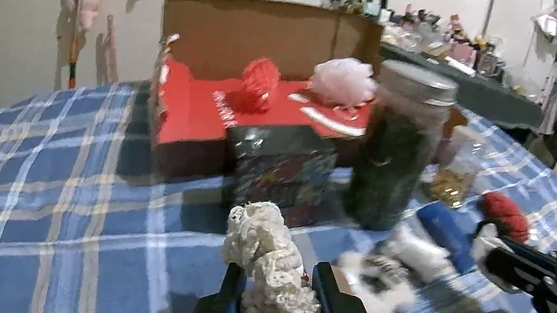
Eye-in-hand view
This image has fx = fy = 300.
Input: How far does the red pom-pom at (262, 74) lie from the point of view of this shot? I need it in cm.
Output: 34.3
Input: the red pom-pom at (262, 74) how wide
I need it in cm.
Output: 4.0
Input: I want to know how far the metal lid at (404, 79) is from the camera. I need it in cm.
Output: 16.4
